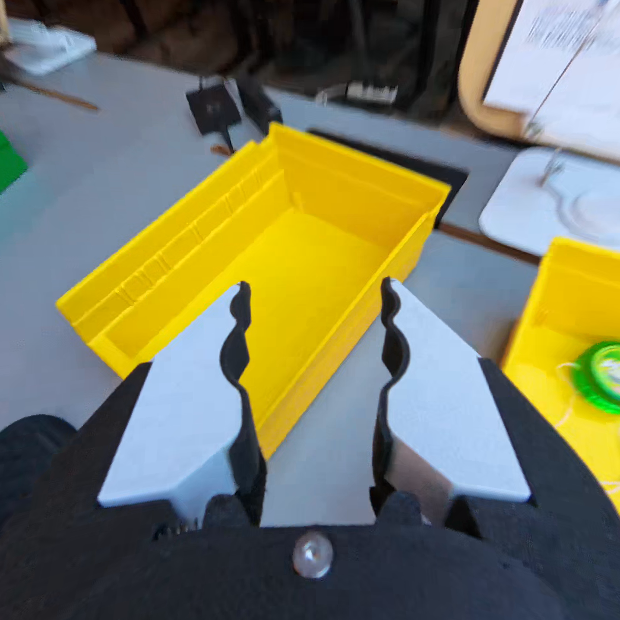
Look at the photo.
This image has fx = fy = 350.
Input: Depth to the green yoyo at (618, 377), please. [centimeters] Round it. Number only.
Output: 27
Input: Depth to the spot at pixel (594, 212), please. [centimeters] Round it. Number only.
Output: 37
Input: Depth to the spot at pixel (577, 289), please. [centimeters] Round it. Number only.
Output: 28
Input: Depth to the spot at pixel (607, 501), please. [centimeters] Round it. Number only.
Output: 6
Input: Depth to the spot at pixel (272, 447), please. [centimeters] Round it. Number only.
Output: 28
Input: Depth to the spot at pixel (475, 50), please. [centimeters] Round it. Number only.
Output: 28
